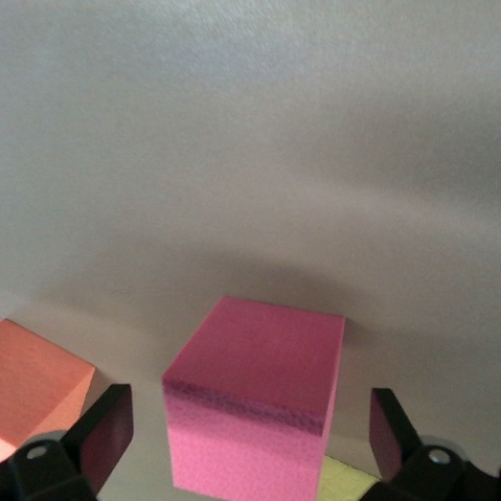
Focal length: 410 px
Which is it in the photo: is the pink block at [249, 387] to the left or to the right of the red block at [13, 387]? right
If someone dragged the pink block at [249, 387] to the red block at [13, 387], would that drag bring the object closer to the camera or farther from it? farther
